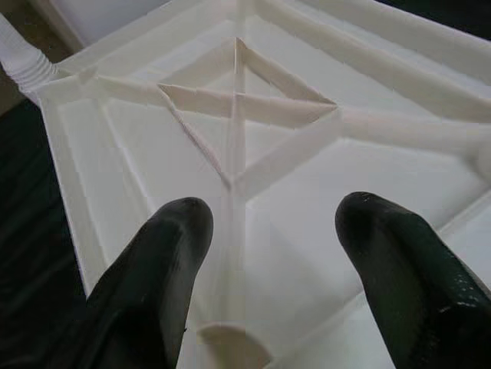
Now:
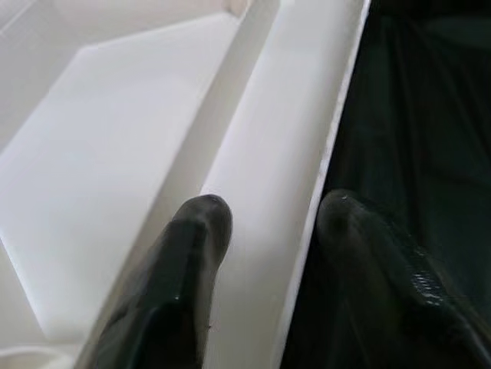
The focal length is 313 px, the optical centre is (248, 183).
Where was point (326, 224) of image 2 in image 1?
on the gripper
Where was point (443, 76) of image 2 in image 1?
out of view
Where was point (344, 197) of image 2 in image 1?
on the gripper
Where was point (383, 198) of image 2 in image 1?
out of view
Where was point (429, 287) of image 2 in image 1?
on the gripper
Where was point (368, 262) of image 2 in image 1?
on the gripper
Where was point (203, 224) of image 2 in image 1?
on the gripper
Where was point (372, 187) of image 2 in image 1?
out of view
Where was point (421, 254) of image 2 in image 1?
on the gripper
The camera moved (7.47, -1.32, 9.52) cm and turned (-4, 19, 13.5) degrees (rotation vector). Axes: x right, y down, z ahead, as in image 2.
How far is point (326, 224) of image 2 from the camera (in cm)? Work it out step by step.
Same point in image 1: it moves with the camera, so can't triangulate
Depth by eye ≈ 8.8 cm
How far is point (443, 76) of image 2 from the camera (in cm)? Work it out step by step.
Same point in image 1: out of view, so can't triangulate
Depth by eye ≈ 15.3 cm
